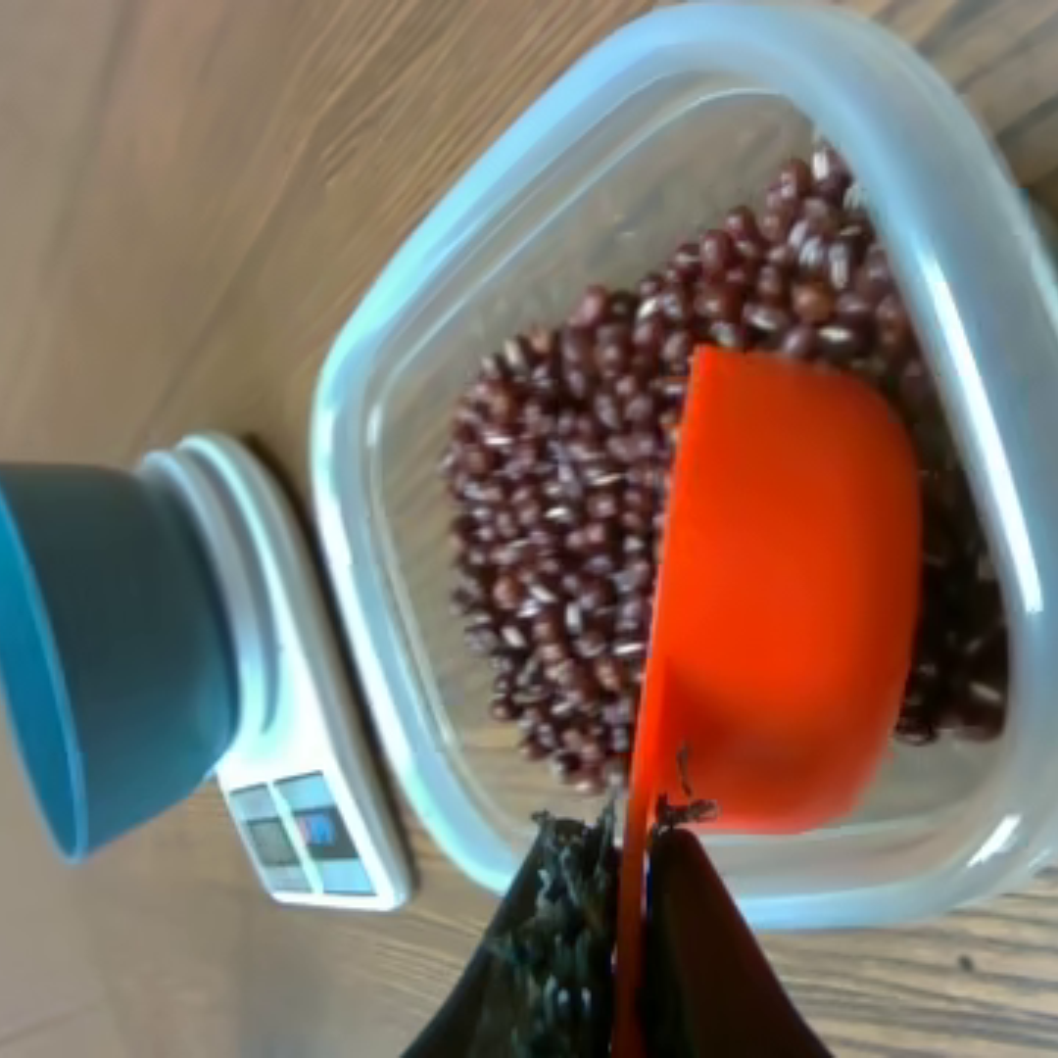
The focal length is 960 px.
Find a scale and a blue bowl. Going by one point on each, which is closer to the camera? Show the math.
Scale: at (304, 792), depth: about 40.3 cm
Blue bowl: at (95, 583), depth: about 34.1 cm
Depths: 34.1 < 40.3
Closer: blue bowl
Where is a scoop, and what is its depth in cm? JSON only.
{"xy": [786, 603], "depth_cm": 10.6}
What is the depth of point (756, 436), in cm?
11.1
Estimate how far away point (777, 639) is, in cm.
10.5
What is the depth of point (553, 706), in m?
0.198
